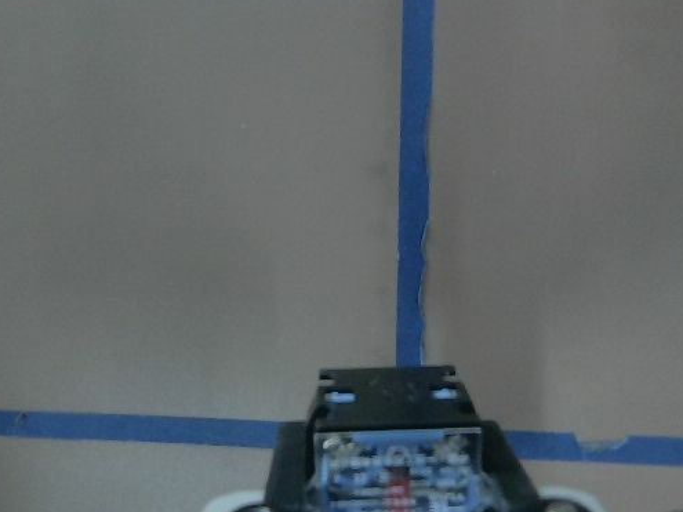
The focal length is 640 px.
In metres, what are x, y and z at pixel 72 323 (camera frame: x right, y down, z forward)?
(-0.091, 0.023, 0.218)

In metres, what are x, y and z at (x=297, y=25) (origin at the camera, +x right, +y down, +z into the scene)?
(-0.014, -0.071, 0.196)

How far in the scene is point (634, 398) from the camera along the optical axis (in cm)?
20.3

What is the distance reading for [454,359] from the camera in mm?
207

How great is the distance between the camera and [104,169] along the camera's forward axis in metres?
0.209

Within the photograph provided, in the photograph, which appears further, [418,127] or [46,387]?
[46,387]

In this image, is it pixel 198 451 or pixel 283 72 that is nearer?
pixel 283 72

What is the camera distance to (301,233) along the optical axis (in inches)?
8.08

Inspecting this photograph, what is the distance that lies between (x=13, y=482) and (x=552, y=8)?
0.785 feet

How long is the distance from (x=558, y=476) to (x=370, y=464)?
0.111 metres

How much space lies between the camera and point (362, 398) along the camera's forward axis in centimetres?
13.6

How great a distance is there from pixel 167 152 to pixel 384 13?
3.20 inches

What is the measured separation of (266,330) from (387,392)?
0.264 ft

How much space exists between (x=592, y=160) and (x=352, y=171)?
0.239 ft

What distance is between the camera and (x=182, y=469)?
0.222 metres

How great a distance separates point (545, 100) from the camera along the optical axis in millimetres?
192

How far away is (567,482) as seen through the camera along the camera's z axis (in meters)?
0.209

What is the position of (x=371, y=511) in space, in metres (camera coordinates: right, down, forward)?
(0.006, 0.049, 0.125)

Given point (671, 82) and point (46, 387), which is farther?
point (46, 387)

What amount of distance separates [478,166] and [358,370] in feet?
0.266

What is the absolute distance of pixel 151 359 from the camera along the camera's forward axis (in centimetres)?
21.7
